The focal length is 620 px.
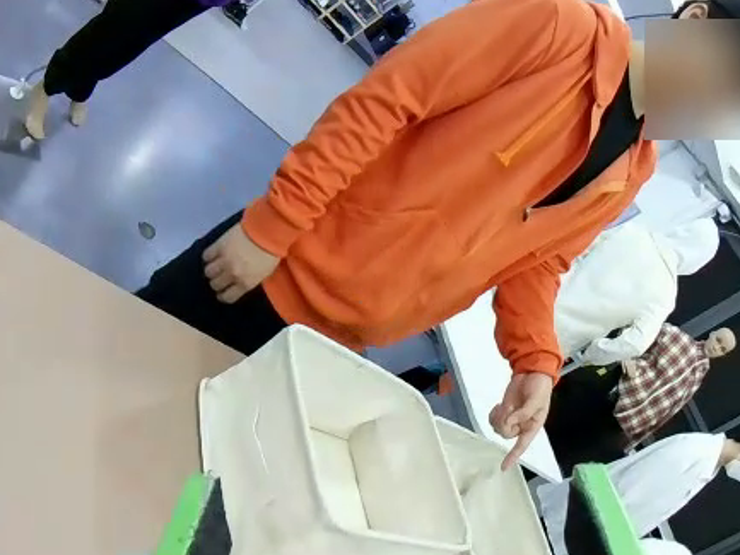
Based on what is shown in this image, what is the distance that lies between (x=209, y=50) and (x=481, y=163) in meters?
2.754

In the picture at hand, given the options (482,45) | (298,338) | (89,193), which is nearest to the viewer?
(298,338)

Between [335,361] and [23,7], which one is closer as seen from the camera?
[335,361]

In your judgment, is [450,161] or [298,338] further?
[450,161]

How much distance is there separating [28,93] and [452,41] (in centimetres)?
159.2

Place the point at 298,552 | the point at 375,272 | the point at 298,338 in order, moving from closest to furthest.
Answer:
the point at 298,552, the point at 298,338, the point at 375,272

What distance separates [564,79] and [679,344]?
2.805m

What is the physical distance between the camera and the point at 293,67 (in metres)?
3.836

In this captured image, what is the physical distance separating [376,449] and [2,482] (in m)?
0.498

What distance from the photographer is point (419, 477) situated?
2.444 ft

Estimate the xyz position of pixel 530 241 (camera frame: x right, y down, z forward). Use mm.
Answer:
(225, -52, 851)

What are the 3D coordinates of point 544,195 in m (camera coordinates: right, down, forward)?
(0.233, -0.112, 0.805)

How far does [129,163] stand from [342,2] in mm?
2635

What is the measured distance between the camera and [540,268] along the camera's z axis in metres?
0.957

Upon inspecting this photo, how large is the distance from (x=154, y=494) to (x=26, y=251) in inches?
10.18

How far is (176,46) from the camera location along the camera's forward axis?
290.1cm

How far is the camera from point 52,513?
41.0 centimetres

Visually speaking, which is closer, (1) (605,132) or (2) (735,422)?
(1) (605,132)

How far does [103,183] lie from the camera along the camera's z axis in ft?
6.423

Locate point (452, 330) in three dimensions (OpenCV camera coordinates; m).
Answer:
(0.205, 0.132, 1.536)

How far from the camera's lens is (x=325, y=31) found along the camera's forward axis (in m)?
4.726

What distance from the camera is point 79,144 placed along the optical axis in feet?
6.378

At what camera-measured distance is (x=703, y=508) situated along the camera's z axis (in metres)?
3.661
